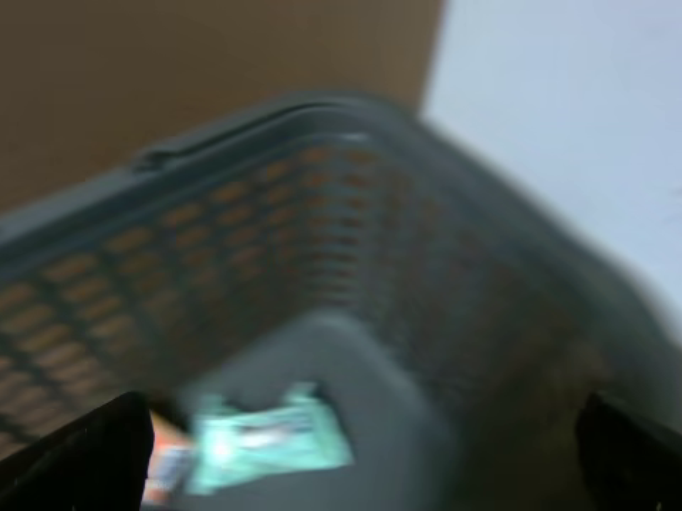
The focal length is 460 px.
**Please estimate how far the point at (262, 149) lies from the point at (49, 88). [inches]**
6.9 in

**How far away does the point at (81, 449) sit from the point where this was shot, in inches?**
3.0 in

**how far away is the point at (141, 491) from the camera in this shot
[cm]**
9.5 cm

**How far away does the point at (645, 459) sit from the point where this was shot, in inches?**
2.7 in

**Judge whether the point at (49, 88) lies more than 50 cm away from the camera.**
no

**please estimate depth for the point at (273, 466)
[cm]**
40.4 cm

